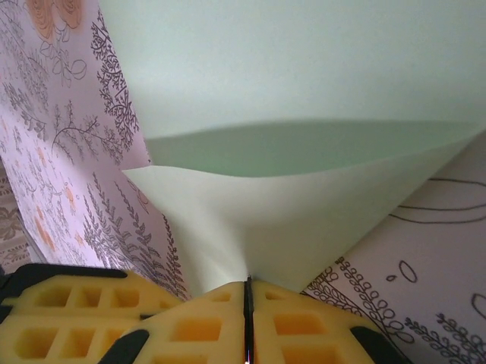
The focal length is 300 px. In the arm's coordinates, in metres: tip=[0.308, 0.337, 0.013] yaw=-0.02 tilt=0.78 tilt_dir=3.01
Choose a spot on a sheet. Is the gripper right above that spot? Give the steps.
Sheet: pixel (304, 205)
Where the gripper would land: (252, 291)
Offset right in the image ≈ 0.017 m
Offset up in the image ≈ 0.036 m
Image right, in the arm's axes = (cos(yaw), sin(yaw)) = (cos(-0.02), sin(-0.02)) = (1.000, -0.020)
Image up, in the arm's axes = (-sin(yaw), cos(yaw)) = (0.020, 1.000)
Move = offset right × image right + offset up × image up = 0.017 × (1.000, -0.020) + 0.036 × (0.020, 1.000) = (0.018, 0.036) m
Target = tip + move = (0.308, 0.337) + (0.018, 0.036) = (0.326, 0.373) m
Distance to move = √(0.018² + 0.036²) = 0.040 m
Lined up (within 0.02 m)? 0.040 ≥ 0.02, so no
